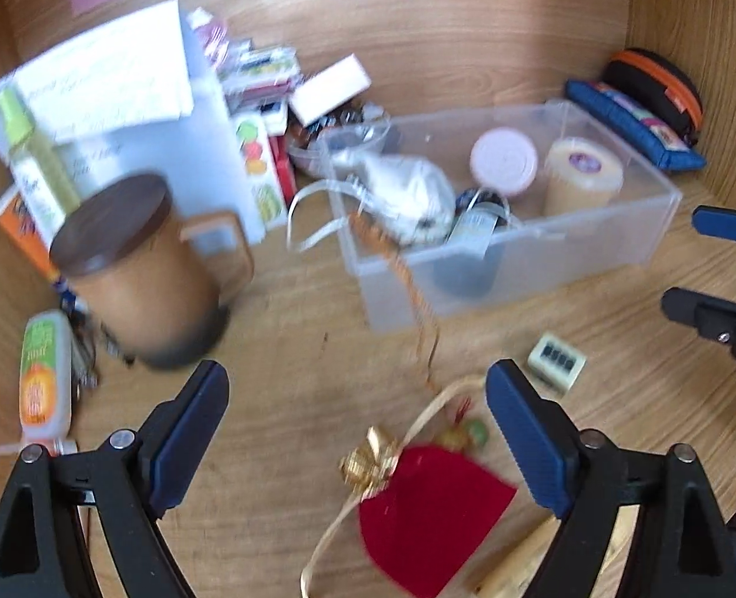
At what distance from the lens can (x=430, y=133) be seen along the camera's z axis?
29.2cm

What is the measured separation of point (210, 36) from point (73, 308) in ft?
0.913

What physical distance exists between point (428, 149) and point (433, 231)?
10.0cm

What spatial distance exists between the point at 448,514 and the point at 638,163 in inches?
11.40

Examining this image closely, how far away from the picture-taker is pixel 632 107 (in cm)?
30.9

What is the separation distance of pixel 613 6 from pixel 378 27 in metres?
0.364

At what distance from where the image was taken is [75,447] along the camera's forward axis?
18.5cm

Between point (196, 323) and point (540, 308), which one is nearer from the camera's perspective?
point (196, 323)

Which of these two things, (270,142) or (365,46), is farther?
(365,46)

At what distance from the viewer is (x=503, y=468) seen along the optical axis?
17.7 cm

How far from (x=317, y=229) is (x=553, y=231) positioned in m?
0.197

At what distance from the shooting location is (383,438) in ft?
0.559

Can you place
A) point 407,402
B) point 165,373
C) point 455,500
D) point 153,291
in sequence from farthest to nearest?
1. point 165,373
2. point 407,402
3. point 153,291
4. point 455,500

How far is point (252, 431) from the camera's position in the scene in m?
0.203

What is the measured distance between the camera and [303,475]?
0.185 m

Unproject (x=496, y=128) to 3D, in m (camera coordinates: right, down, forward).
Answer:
(0.122, -0.157, 0.297)

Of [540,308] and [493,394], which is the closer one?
[493,394]

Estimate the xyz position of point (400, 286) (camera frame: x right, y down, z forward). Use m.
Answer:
(0.018, -0.007, 0.201)

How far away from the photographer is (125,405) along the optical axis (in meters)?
0.214

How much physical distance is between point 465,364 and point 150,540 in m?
0.203

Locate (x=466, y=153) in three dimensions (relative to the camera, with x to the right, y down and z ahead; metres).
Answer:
(0.094, -0.136, 0.313)

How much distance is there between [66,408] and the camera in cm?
19.0

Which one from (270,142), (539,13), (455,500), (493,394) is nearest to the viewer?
(493,394)
